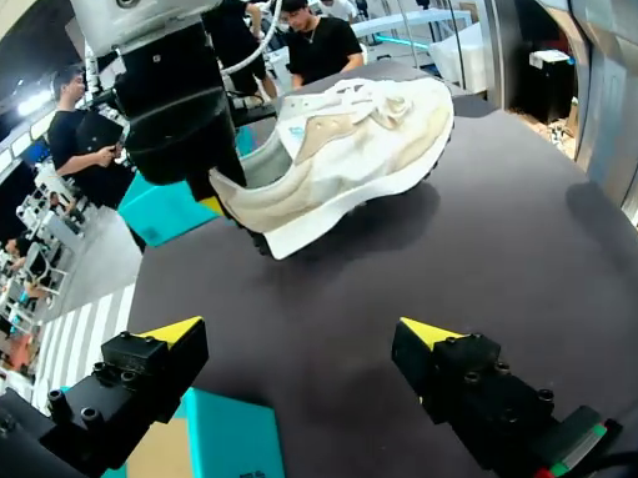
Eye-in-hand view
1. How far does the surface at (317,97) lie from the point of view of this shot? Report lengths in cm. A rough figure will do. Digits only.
24
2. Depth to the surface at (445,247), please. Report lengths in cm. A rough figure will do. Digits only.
34
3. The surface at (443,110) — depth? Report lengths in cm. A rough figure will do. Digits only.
24
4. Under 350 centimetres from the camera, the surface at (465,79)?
Yes.
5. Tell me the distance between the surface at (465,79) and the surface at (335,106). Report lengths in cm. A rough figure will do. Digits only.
209
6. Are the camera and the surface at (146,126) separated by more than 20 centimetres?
No.
